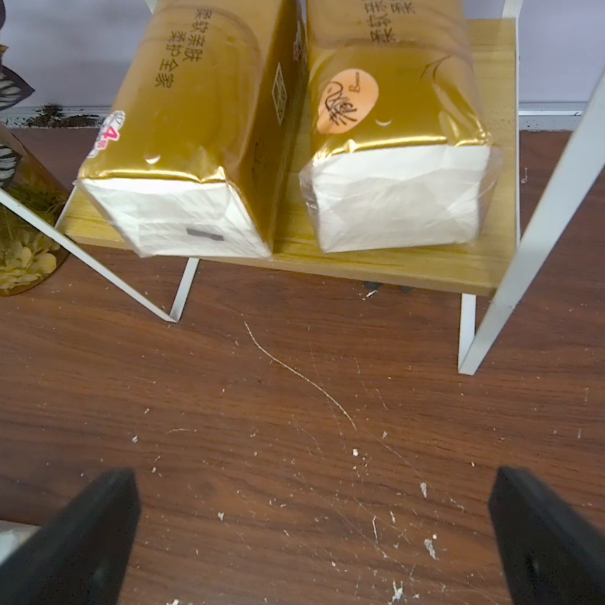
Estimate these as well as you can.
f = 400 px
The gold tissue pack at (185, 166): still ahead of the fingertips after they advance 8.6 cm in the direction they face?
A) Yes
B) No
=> A)
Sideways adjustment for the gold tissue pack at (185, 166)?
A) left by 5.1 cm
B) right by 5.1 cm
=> A)
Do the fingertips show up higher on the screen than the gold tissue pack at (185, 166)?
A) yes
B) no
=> B)
